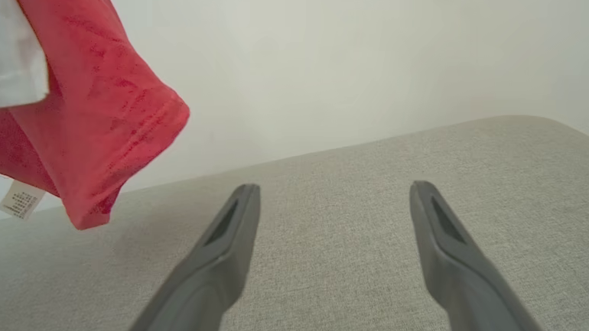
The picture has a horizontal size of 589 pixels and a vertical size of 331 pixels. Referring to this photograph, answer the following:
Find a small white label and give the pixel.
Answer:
[20,198]

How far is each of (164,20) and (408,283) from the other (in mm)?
525

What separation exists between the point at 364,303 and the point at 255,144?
457 mm

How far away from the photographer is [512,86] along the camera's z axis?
60.4 centimetres

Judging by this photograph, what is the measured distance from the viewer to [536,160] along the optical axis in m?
0.347

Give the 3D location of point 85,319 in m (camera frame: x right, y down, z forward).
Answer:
(-0.148, 0.111, 0.281)

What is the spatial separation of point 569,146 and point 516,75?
0.908 ft

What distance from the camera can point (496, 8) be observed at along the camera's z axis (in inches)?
22.05

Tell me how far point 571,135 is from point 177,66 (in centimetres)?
55.7

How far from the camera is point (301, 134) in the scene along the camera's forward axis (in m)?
0.650

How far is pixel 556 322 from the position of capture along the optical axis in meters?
0.189

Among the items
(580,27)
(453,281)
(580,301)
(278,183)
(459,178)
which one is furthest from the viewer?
(580,27)

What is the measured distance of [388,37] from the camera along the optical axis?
58.5 centimetres

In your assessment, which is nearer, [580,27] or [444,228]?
[444,228]

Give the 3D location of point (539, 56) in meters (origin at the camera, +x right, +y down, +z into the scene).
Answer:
(0.411, -0.185, 0.583)

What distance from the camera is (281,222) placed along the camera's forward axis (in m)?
0.336

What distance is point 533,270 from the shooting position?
0.735 ft

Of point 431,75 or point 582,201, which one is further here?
point 431,75
